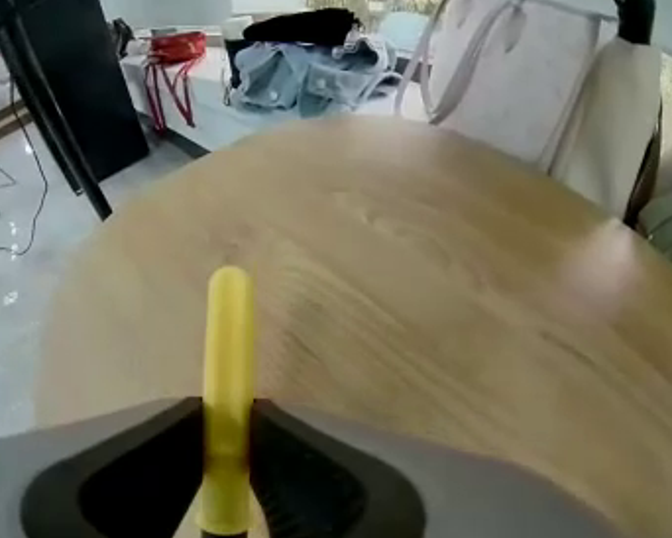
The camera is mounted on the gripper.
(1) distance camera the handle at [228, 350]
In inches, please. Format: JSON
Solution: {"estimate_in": 4.1}
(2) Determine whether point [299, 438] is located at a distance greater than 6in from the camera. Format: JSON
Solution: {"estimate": false}
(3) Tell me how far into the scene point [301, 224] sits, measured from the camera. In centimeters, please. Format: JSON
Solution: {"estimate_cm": 23.3}
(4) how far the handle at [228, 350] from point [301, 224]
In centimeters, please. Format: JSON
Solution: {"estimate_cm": 14.5}
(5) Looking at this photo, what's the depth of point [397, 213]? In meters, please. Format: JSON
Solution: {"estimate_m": 0.252}
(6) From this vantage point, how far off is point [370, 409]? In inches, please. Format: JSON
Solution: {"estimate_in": 6.0}
